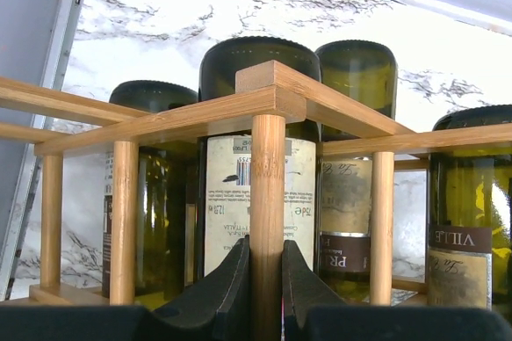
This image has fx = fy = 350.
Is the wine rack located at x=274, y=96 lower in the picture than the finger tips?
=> No.
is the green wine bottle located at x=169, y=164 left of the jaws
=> Yes
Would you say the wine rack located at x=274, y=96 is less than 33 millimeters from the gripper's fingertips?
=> No
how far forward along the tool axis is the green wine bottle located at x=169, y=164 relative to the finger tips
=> That'd be 89 millimeters.
